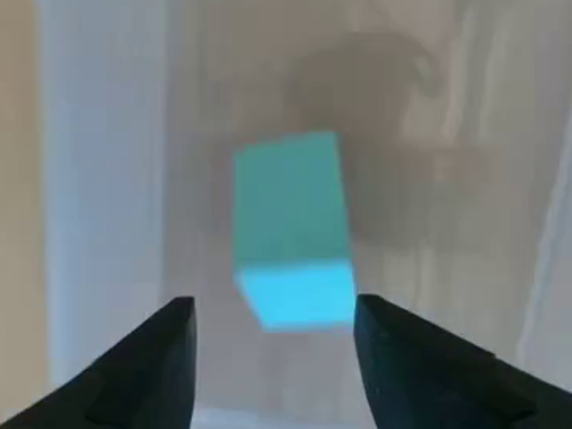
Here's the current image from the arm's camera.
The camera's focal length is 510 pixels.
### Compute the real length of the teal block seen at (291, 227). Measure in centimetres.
At full length, the teal block seen at (291, 227) measures close to 5.3 cm.

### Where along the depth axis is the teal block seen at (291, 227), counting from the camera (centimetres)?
Relative to the camera, the teal block seen at (291, 227) sits at a depth of 12.9 cm.

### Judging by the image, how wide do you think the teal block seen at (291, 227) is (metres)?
From the image, the width of the teal block seen at (291, 227) is estimated at 0.029 m.

